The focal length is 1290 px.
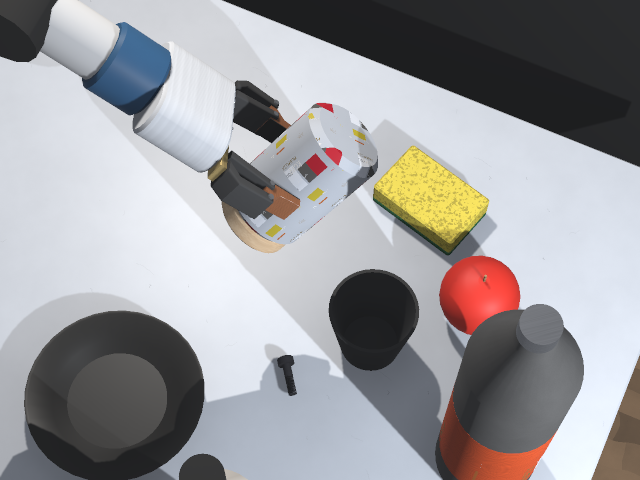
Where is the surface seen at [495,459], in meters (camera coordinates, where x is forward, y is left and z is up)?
(1.009, -0.138, -0.172)

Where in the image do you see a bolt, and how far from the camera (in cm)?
(288, 373), 116.9 cm

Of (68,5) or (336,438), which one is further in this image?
(336,438)

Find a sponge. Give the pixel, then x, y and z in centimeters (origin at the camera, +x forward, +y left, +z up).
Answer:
(430,200), at (122.8, -10.5, 3.8)

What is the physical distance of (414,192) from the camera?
4.041ft

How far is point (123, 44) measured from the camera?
0.92 m

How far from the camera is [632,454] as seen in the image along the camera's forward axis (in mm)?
1942

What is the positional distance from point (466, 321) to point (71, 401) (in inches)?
14.32

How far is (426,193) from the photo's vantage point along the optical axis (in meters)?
1.23

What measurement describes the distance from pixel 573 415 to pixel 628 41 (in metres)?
0.43

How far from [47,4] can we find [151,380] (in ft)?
1.33

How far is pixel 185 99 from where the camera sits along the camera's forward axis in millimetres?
942

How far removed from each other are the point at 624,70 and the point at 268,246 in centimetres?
56.8

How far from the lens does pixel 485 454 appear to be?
39.64 inches

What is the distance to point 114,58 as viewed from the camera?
919 millimetres

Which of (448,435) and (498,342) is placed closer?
(498,342)

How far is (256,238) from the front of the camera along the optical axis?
3.372ft

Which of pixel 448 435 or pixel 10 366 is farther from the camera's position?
pixel 10 366

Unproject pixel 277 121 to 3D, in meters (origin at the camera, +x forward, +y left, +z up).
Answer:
(1.035, 0.034, 0.095)
